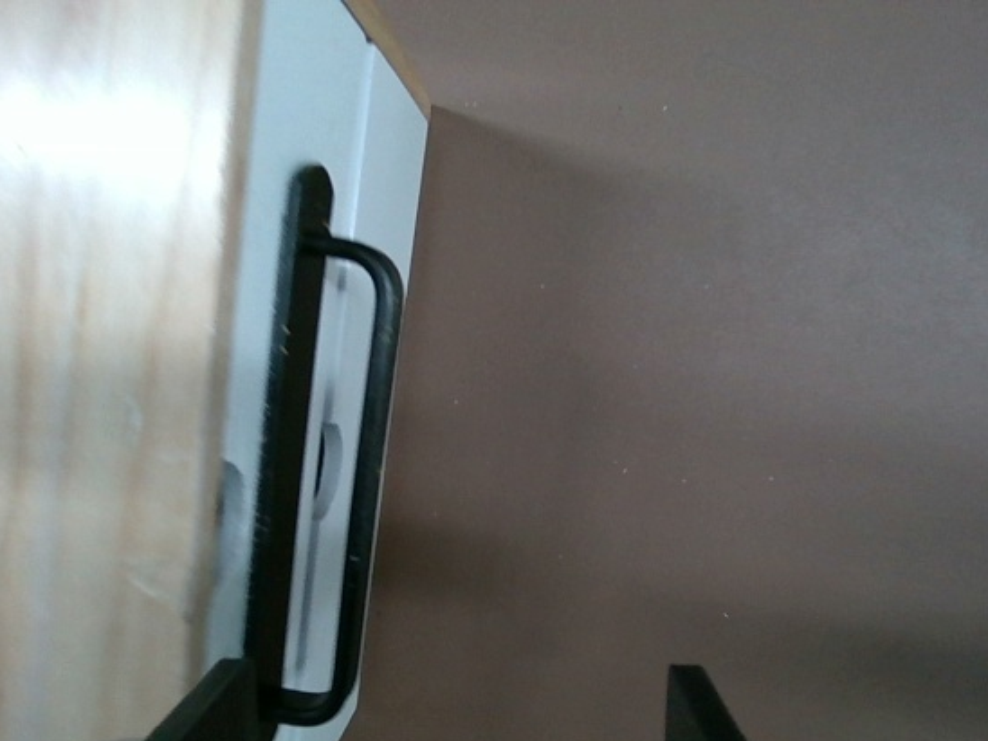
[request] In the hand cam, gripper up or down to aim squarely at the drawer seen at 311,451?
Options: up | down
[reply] up
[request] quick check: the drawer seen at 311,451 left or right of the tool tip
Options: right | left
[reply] left
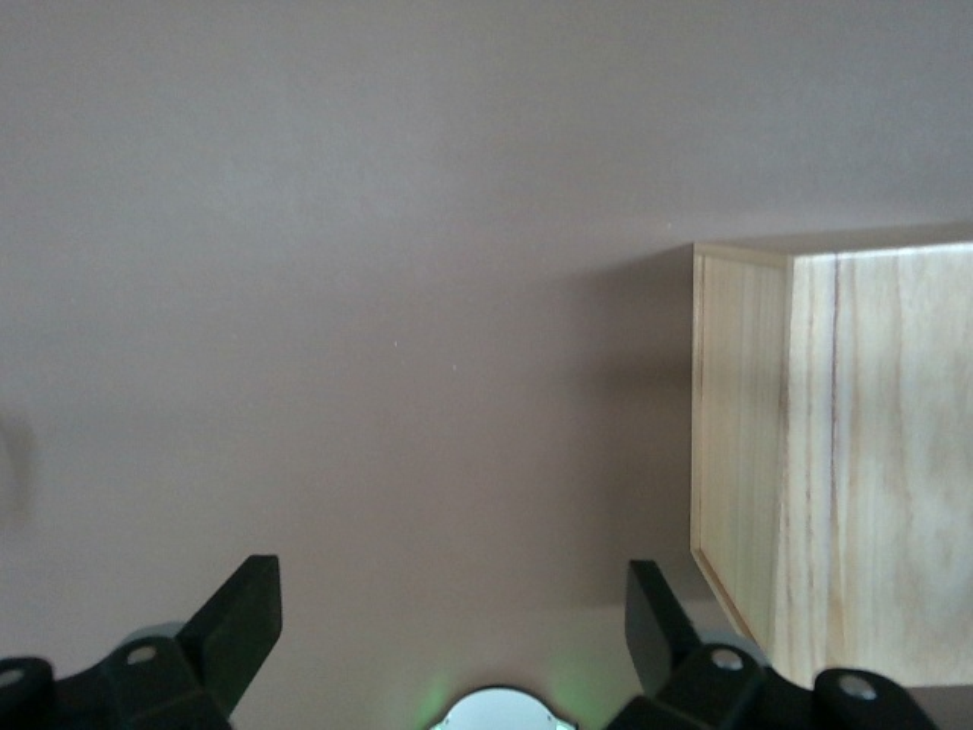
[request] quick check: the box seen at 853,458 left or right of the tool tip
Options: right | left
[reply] right
